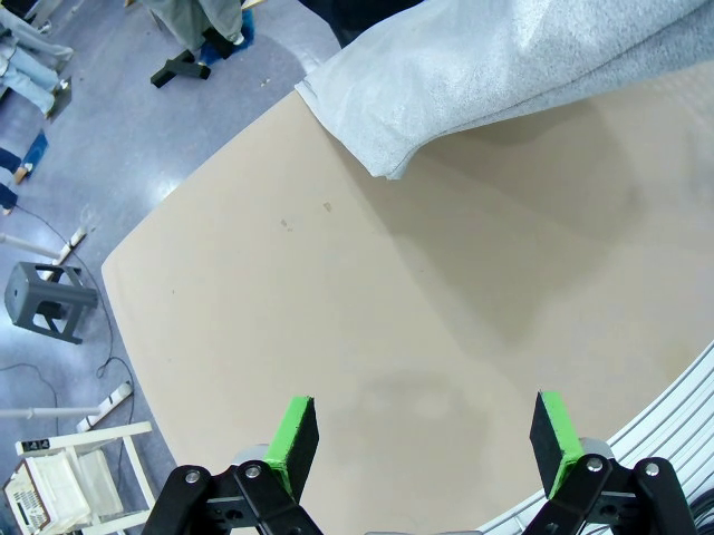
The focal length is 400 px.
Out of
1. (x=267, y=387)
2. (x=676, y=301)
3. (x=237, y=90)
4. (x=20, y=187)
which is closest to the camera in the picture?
(x=676, y=301)

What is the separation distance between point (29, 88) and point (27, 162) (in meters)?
0.595

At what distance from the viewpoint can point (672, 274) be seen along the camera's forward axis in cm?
34.7

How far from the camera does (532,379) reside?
376mm

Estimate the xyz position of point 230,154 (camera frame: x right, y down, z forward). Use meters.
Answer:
(-0.180, -0.170, 0.541)

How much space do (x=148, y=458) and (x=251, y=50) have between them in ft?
6.603

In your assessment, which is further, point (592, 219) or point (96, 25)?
point (96, 25)

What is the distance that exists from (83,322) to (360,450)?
198.7 cm

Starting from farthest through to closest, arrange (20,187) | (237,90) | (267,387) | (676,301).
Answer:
(20,187) → (237,90) → (267,387) → (676,301)

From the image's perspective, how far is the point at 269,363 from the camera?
0.464 metres

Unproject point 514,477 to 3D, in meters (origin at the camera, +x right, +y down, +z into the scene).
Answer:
(0.165, 0.212, 0.361)

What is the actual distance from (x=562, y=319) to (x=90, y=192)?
7.893 ft

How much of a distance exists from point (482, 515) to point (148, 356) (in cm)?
48.2

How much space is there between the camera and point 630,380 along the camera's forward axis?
0.343 metres

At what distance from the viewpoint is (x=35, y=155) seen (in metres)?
2.313

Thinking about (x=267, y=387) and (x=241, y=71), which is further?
(x=241, y=71)

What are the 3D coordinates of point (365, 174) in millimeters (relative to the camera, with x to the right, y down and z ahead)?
(11, -118, 473)

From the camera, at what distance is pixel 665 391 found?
0.328m

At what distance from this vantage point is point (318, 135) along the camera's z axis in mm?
501

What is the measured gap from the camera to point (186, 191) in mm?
554

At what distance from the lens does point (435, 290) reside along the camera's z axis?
0.423 m

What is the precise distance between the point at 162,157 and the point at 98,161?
0.585m

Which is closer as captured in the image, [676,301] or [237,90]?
[676,301]
